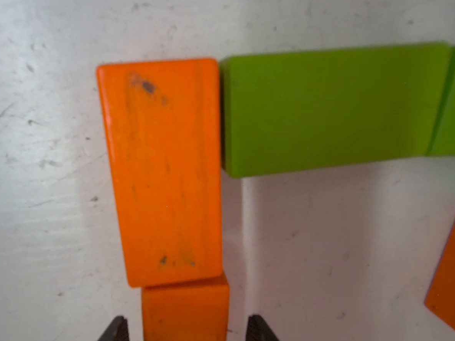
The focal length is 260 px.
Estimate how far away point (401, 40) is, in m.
0.095
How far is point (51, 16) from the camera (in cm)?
8.1
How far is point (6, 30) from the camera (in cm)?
8.0
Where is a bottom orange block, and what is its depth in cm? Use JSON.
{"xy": [183, 310], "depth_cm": 8.4}
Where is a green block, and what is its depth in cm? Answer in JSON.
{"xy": [319, 109], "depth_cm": 6.9}
